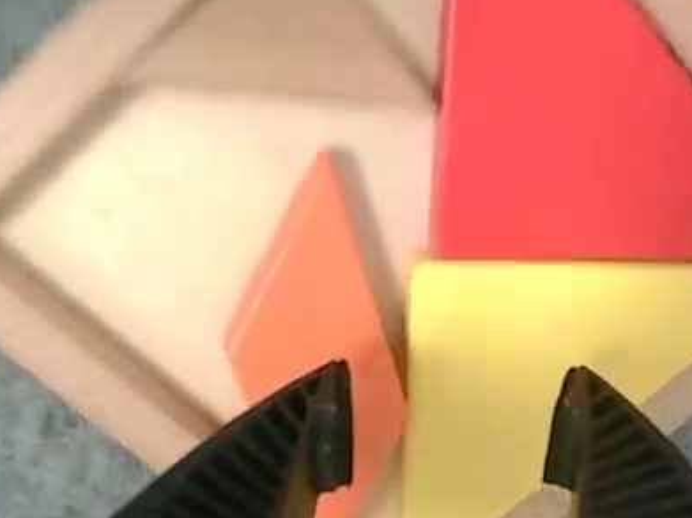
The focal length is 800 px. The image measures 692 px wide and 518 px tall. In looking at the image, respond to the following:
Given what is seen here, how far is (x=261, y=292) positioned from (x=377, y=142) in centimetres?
3.1

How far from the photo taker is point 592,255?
5.21 inches

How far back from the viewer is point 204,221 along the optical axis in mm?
133

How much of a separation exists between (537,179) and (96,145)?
0.069m

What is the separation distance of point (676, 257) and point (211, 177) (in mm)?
78

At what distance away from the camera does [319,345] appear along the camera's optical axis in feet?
0.448

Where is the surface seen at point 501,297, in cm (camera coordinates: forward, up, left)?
(13.4, -0.7, -2.6)

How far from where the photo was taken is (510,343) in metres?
0.137

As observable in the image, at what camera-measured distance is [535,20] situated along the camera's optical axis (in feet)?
0.396

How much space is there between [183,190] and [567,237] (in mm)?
63

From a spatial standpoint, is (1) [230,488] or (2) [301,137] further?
(2) [301,137]

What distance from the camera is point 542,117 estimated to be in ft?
0.410

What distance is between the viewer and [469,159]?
4.97 inches

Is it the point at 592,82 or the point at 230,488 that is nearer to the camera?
the point at 230,488

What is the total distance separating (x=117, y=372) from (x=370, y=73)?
2.51 inches

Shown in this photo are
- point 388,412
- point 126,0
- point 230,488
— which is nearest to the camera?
point 230,488

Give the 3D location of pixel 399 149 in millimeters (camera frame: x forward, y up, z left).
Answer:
(131, 18, -9)

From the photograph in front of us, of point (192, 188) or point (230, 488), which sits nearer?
point (230, 488)

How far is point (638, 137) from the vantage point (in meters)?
0.127

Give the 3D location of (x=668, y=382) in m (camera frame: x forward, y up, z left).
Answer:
(0.141, -0.022, -0.057)

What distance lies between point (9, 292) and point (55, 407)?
0.024 meters

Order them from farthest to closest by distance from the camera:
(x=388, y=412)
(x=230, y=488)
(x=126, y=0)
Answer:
(x=388, y=412) > (x=126, y=0) > (x=230, y=488)

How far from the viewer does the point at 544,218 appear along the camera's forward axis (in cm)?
13.0
